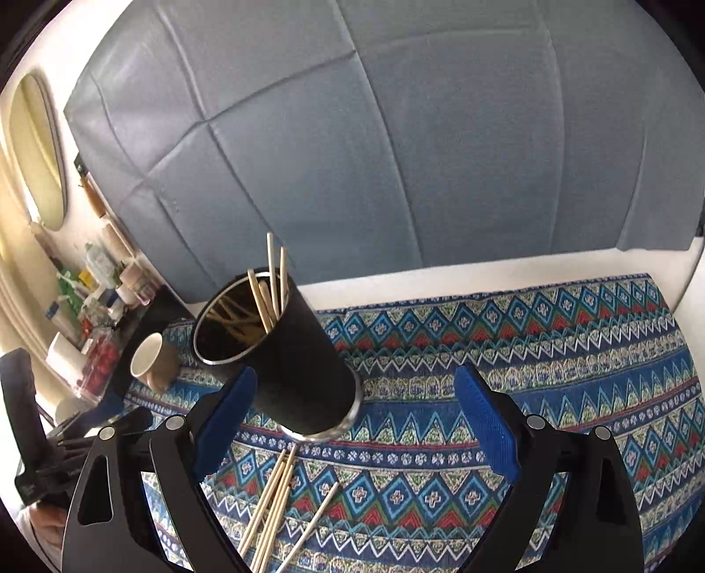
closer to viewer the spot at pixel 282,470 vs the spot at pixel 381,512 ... The spot at pixel 381,512
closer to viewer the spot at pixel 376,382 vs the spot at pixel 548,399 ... The spot at pixel 548,399
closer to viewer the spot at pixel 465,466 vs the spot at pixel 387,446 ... The spot at pixel 465,466
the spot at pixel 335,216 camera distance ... 13.6 in
